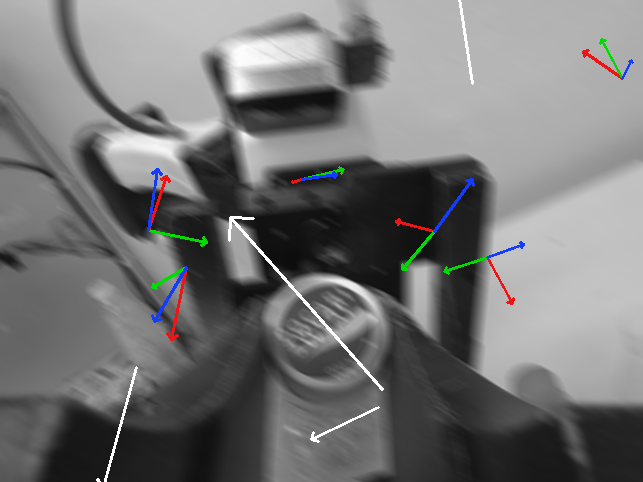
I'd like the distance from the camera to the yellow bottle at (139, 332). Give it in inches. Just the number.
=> 31.5
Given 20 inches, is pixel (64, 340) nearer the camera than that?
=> No
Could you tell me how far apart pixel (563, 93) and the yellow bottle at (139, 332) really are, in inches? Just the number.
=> 31.2
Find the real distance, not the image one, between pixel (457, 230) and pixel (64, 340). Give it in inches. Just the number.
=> 37.0
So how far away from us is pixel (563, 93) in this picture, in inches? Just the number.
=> 31.9
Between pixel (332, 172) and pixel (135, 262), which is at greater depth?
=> pixel (135, 262)
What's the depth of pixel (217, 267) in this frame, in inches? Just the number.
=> 8.5
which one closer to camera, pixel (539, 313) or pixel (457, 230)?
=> pixel (457, 230)
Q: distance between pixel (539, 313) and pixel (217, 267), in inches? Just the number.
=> 22.1
